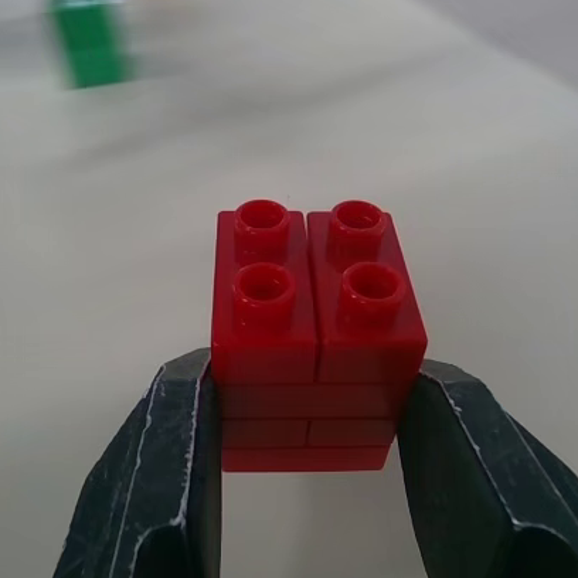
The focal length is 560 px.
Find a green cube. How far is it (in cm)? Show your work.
Position in the image: (84, 3)
Opposite edges: (54, 35), (122, 27)
Apparent size = √((122 − 54)² + (35 − 27)²) = 68 px
Real size ≈ 3.1 cm
Distance = focal length × real size / apparent size = 560 × 3.1 / 68 = 25.5 cm
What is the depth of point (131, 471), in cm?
6.3
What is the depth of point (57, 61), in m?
0.295
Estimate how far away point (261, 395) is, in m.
0.085
